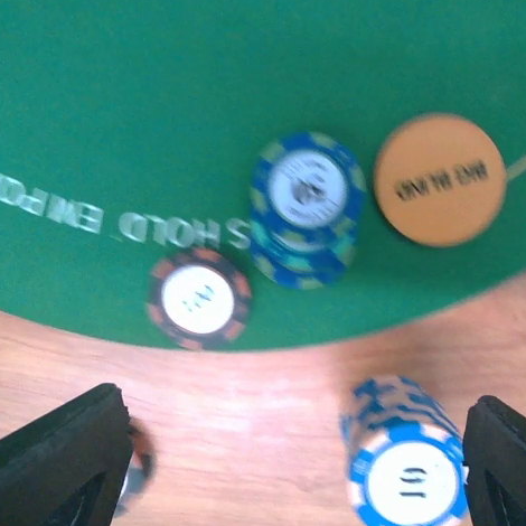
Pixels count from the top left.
(1) If the orange button at x=441, y=175 were picked up and set down at the blue chip at x=309, y=180, which way would it have moved across the image: left or right?
Solution: left
(2) Is the blue chip at x=309, y=180 less than 7.1 cm wide from edge to edge?
Solution: yep
(3) With an aperture of 3 cm, is the gripper wide enough for the orange button at x=441, y=175?
Solution: nope
